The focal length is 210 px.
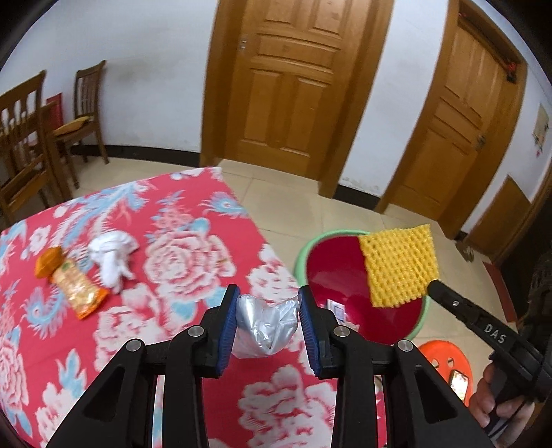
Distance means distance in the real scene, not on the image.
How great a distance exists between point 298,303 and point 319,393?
13.5cm

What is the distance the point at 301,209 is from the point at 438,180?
129.3 centimetres

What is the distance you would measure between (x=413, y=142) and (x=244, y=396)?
1.529 meters

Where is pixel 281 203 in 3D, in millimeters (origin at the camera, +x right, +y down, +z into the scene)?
(64, -205, 1334)

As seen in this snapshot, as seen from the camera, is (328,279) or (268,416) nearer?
(268,416)

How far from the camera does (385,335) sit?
14.30 inches

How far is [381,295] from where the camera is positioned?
7.08 inches

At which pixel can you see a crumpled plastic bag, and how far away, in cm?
(266,324), 11.0 cm

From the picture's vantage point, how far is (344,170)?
131.9 centimetres

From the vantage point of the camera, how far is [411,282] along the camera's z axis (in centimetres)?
17.3

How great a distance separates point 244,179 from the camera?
1.450 m

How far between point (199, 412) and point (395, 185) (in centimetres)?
161.6

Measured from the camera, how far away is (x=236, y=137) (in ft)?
4.869

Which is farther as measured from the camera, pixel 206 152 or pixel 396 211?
pixel 396 211

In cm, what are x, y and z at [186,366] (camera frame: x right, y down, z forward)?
(-2.8, 4.2, 5.6)

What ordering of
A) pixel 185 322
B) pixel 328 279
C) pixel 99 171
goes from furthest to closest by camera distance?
1. pixel 99 171
2. pixel 328 279
3. pixel 185 322

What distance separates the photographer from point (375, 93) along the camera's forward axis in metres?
0.924

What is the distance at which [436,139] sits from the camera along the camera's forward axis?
1.151 m

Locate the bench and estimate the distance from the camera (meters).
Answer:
(173,241), 0.274 meters
